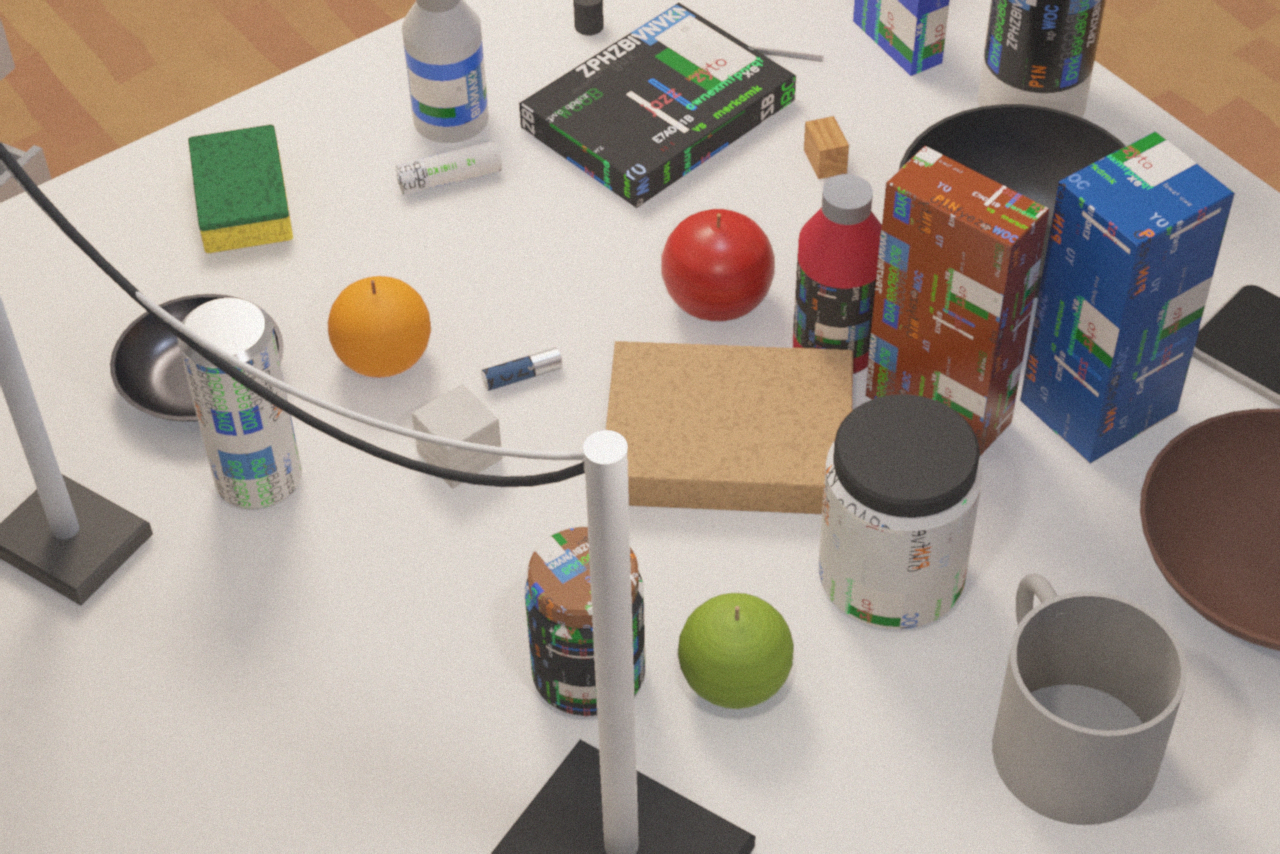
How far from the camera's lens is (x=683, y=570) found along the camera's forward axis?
125.9cm

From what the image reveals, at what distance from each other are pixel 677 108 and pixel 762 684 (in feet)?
1.603

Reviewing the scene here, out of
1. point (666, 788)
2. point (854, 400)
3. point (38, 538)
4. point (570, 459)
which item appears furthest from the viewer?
point (854, 400)

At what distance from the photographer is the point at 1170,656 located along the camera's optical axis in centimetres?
112.3

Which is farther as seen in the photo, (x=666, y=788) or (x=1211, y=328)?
(x=1211, y=328)

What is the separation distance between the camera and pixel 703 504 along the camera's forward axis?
1284 millimetres

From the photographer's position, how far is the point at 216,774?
1173 mm

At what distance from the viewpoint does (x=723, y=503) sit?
1282mm

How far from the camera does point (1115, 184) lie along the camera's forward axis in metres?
1.199

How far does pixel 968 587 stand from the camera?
1248 mm

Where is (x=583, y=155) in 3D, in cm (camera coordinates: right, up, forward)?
(-3.9, 18.5, 147.3)

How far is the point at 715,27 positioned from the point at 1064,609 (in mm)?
584

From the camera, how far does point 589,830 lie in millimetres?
1130

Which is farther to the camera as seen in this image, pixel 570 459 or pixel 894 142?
pixel 894 142

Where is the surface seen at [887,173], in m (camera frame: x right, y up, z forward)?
(0.170, 0.174, 1.480)

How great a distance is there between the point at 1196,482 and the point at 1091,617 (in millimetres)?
167

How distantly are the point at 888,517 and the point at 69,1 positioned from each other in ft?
6.305
